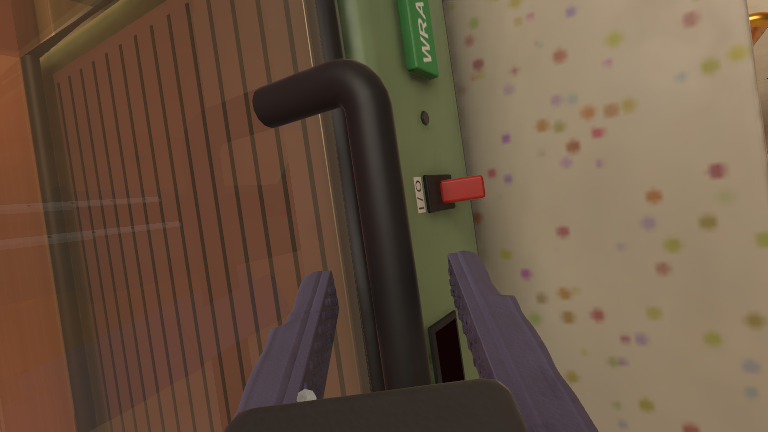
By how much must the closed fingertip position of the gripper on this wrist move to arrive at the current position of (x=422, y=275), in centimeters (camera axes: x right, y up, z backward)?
(1.8, -0.7, -7.2)

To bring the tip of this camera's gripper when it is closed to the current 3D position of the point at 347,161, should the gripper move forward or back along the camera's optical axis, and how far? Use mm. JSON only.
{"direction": "forward", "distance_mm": 38}

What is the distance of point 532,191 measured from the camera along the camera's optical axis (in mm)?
306

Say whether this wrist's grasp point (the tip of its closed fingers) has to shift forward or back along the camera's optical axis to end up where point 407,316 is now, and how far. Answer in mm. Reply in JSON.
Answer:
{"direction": "back", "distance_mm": 27}

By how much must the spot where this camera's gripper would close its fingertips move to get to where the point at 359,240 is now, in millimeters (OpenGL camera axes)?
(-15, 13, -39)

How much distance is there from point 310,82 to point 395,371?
99mm

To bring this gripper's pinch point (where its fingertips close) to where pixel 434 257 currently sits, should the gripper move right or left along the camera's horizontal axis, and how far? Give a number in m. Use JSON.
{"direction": "right", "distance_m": 0.026}

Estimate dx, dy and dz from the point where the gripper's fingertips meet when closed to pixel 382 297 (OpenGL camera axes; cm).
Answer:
(-0.4, -0.1, 2.6)

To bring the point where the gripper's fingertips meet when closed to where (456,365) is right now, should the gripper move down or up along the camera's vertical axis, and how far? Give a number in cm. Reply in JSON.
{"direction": "down", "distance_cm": 6.2}

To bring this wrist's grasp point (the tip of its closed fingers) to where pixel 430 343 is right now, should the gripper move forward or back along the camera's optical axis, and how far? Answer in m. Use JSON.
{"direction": "forward", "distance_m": 0.069}

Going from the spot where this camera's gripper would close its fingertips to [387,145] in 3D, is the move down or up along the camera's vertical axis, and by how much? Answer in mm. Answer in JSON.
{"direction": "up", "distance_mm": 47}

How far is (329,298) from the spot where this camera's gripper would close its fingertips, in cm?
2.7

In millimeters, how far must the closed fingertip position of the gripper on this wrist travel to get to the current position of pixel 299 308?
41

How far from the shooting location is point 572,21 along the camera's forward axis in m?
0.283

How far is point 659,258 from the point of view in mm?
270

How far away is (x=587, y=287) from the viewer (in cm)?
29.3

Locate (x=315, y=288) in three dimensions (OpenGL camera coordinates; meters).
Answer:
(-0.023, -0.025, -0.150)

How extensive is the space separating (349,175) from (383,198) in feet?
0.228

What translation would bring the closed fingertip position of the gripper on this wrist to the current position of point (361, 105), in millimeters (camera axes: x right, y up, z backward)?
(-10, 60, 28)

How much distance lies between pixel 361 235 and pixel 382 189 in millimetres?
70
